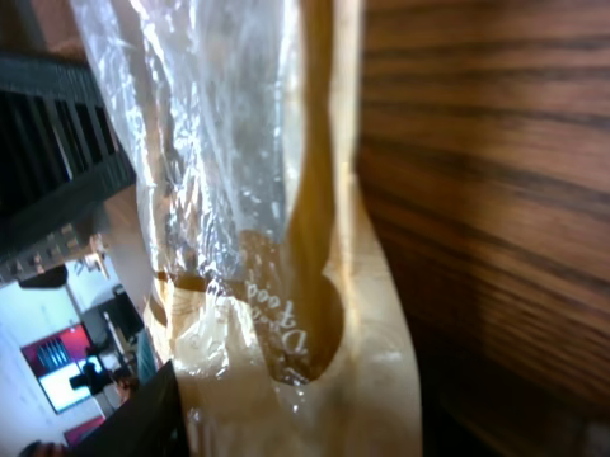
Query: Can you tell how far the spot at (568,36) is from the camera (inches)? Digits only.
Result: 1.8
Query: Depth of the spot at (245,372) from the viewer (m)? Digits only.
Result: 0.072
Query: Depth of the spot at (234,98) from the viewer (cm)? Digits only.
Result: 6.4
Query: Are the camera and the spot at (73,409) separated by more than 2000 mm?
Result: Yes
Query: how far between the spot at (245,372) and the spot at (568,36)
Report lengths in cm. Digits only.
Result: 6.6
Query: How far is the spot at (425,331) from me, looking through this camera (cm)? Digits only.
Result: 8.3
